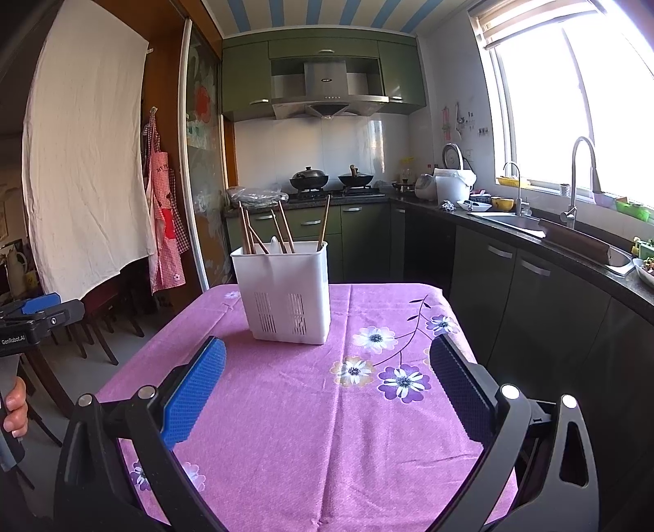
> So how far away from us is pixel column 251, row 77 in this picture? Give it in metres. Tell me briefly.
Pixel column 251, row 77 is at a depth of 1.547 metres.
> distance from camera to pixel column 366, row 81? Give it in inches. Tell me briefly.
Pixel column 366, row 81 is at a depth of 76.9 inches.
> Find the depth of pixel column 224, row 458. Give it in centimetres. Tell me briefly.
The distance from the camera to pixel column 224, row 458 is 20.3 centimetres.
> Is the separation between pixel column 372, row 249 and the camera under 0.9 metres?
No
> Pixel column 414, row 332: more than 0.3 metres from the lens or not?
Yes
